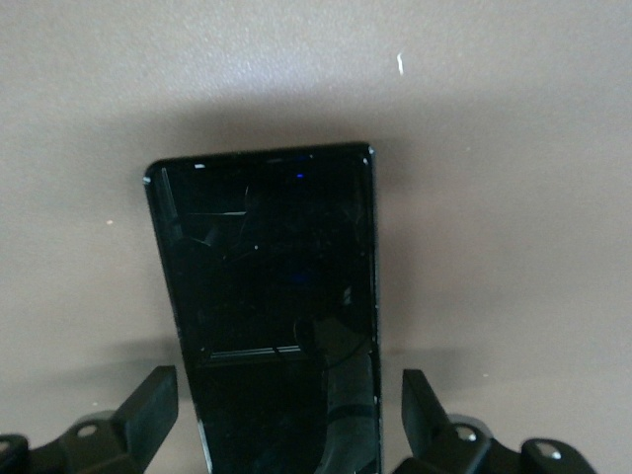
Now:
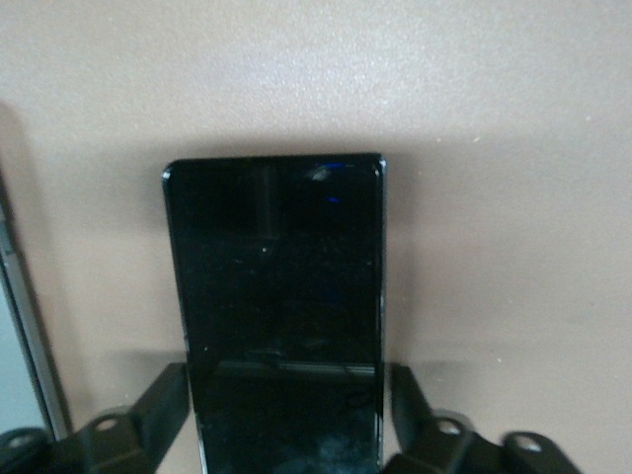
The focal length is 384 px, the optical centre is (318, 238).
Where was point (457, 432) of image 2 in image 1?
on the gripper
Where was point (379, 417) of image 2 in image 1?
moved
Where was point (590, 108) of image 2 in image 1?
out of view
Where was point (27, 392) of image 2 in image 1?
out of view
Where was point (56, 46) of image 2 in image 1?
out of view
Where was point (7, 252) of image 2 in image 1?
out of view
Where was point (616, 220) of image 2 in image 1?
out of view
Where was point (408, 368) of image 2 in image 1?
on the gripper
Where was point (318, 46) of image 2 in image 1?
out of view
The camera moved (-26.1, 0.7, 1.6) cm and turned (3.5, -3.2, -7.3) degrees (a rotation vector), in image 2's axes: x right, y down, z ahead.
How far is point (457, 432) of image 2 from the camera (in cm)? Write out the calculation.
In image 1: it moves with the camera, so can't triangulate
Depth by eye ≈ 10.5 cm
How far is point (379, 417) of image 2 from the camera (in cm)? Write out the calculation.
In image 1: it moved, so can't triangulate
Depth by eye ≈ 13.3 cm
